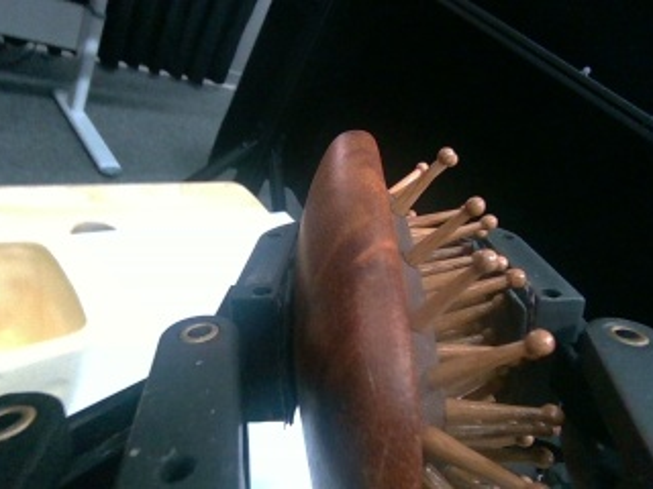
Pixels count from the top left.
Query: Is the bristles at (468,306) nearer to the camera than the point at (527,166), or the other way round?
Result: Going with the bristles at (468,306).
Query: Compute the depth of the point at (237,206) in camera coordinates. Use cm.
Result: It's roughly 60.8 cm from the lens.
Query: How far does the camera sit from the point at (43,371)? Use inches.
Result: Approximately 8.3 in.
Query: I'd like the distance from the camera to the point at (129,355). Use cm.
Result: Around 34.9 cm.
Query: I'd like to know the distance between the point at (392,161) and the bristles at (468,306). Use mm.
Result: Best guess: 1226 mm.
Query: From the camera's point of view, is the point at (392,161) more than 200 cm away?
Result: No
